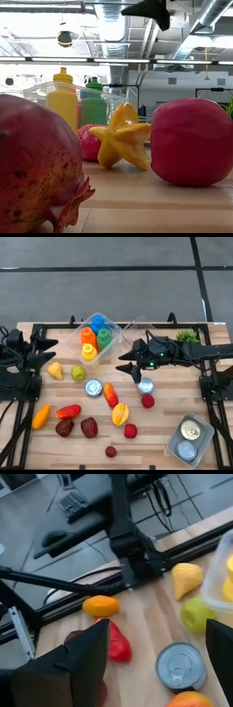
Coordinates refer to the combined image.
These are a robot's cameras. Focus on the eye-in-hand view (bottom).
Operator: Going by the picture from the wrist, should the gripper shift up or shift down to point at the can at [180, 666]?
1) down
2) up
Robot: 1
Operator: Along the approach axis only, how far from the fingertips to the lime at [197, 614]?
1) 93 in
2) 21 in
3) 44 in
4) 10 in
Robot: 4
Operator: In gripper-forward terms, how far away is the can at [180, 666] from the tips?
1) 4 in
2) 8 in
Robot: 2
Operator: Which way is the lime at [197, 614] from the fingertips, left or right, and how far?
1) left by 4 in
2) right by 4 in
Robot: 2
